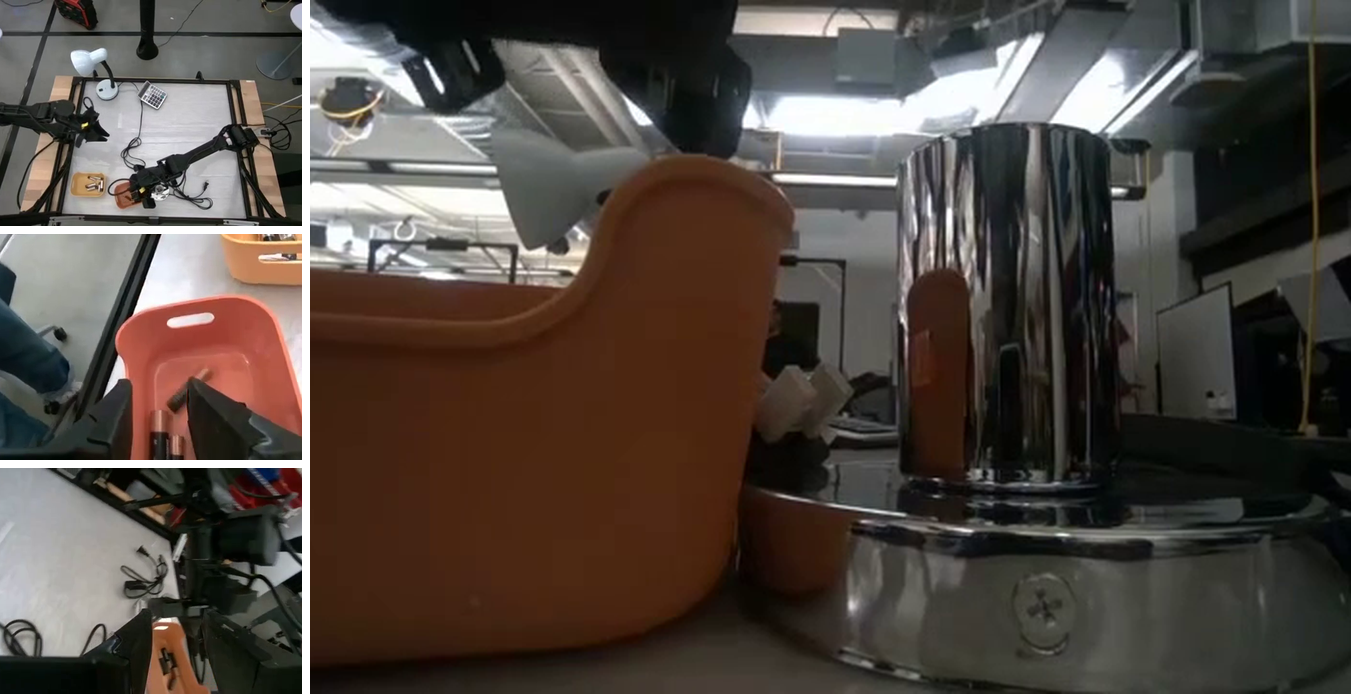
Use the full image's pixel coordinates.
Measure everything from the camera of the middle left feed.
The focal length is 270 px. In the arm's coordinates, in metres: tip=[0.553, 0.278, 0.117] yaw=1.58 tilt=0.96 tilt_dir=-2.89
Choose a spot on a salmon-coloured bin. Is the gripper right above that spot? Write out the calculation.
Salmon-coloured bin: at (263, 354)
Going straight down, the gripper lands at: (202, 445)
Error right in the picture ≈ 0.051 m
Error up in the picture ≈ 0.050 m
Picture right, in the arm's axes = (cos(yaw), sin(yaw)) = (cos(1.58), sin(1.58)) = (-0.009, 1.000)
Picture up, in the arm's axes = (-sin(yaw), cos(yaw)) = (-1.000, -0.009)
Move = error right × picture right + error up × picture up = 0.051 × (-0.009, 1.000) + 0.050 × (-1.000, -0.009) = (-0.050, 0.051) m
New position = tip + move = (0.553, 0.278) + (-0.050, 0.051) = (0.503, 0.329) m
Distance to move = √((-0.050)² + 0.051²) = 0.071 m
Lined up (within 0.02 m)? 0.071 ≥ 0.02, so no
